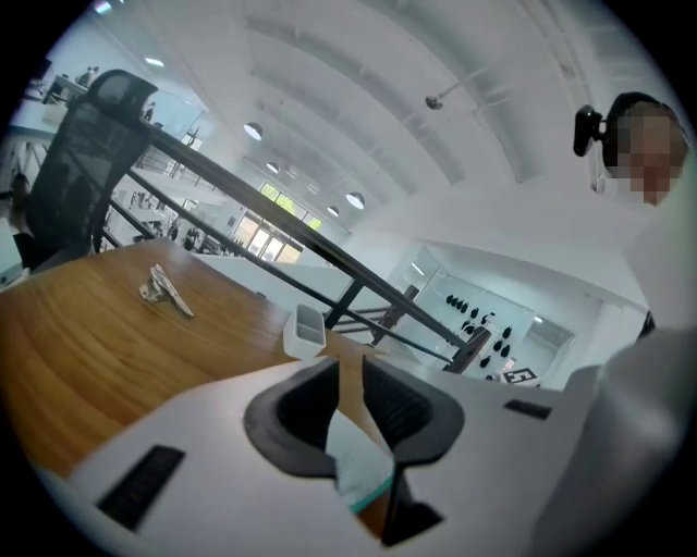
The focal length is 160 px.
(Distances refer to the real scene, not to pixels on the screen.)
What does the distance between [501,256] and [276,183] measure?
682.7cm

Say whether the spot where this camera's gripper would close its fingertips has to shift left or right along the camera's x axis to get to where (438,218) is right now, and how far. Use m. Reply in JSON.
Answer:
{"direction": "right", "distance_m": 1.772}

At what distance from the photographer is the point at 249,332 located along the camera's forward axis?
349mm

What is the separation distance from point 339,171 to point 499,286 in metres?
5.861

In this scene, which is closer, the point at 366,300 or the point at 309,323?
the point at 309,323

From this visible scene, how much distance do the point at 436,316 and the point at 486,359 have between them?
1.659m

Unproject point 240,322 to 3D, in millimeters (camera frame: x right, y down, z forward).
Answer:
(-270, 117, 352)

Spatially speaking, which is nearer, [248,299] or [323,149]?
[248,299]

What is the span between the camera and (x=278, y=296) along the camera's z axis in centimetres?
222.9

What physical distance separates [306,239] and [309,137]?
541.8 centimetres

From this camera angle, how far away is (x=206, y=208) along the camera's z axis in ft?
16.503

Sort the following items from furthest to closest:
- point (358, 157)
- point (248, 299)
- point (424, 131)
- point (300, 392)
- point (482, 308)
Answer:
1. point (358, 157)
2. point (482, 308)
3. point (424, 131)
4. point (248, 299)
5. point (300, 392)

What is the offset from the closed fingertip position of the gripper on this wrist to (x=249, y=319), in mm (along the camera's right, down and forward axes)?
(-272, 64, 277)

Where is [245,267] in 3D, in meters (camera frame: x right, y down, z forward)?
(-1.384, -0.108, 1.963)

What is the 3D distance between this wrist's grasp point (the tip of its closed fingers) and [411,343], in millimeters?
1129

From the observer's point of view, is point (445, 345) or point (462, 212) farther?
point (445, 345)

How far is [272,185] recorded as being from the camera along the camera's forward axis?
5.402 m

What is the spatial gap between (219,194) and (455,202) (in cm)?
791.7

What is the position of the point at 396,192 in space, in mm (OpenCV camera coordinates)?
(1448, -2559, 4605)

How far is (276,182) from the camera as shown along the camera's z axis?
5375mm

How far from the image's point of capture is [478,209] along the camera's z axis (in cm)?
219.3

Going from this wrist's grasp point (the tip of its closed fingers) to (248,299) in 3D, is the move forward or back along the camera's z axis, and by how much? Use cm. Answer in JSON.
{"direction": "forward", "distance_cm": 34.5}

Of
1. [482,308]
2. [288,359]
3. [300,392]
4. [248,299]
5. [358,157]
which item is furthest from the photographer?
[358,157]

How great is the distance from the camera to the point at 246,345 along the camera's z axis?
309mm

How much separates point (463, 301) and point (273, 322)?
4389 millimetres

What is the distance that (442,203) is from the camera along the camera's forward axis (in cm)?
304.4

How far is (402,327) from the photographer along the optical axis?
4411 millimetres
